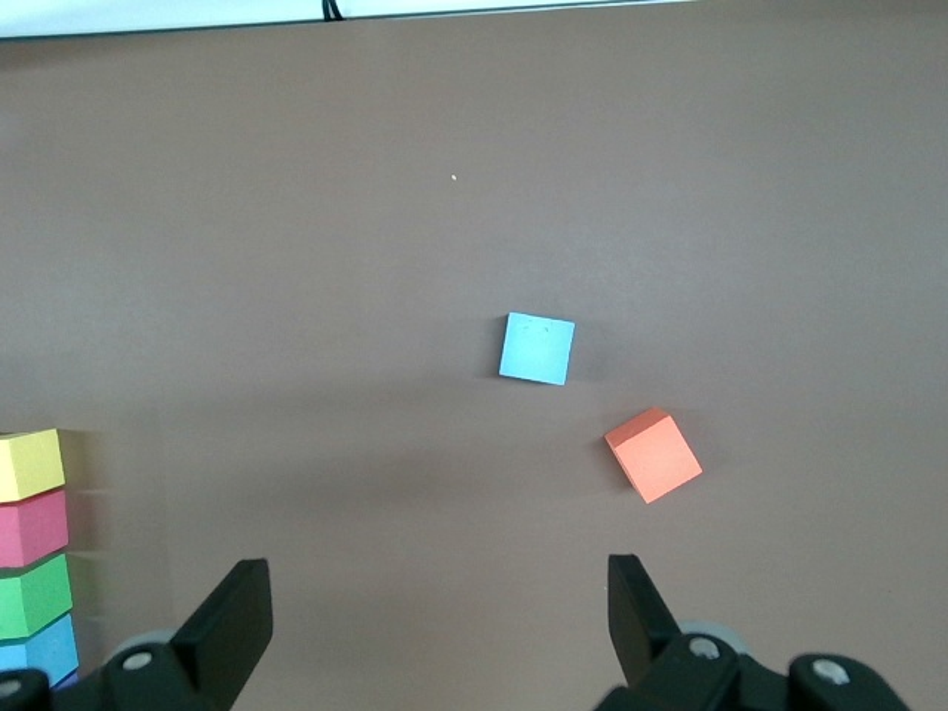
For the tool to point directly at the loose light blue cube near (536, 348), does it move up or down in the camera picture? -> up
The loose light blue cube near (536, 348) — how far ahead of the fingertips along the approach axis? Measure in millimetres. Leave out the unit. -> 372
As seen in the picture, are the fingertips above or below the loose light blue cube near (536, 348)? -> below
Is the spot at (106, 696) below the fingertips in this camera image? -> yes
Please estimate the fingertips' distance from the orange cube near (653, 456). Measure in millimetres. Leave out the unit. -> 409
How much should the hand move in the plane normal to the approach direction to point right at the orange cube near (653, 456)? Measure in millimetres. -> 178 to the right; 75 down
